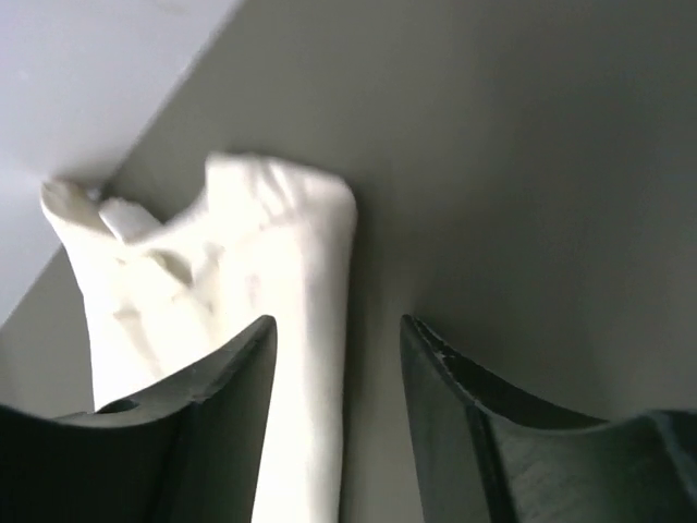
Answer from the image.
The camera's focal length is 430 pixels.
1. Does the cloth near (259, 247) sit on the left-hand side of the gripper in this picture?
Yes
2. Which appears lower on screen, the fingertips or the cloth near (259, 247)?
The fingertips
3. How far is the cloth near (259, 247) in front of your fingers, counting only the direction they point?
1.7 in
